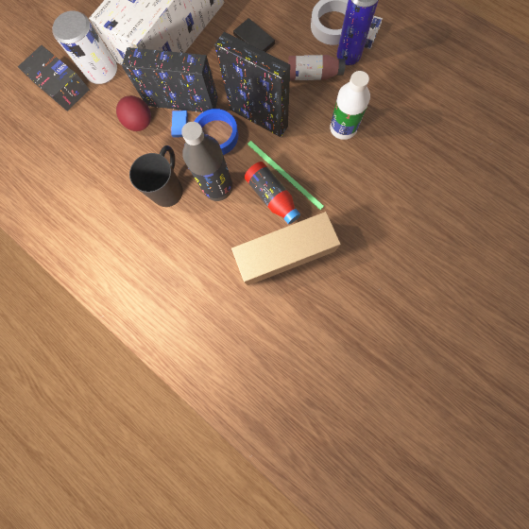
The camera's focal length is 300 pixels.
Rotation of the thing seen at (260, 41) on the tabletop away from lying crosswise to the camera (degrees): 46
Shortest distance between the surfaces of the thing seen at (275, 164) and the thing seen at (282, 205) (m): 0.02
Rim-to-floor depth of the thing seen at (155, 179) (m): 0.08
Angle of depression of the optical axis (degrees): 79
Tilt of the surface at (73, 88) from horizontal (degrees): 90
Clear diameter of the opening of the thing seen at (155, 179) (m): 0.07
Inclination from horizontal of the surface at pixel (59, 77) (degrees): 0
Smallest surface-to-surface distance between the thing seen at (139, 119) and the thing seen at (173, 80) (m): 0.01
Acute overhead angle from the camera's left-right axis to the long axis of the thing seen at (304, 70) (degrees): 1
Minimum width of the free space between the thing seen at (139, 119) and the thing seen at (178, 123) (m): 0.04
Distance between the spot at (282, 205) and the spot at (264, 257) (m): 0.11
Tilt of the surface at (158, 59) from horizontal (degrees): 0
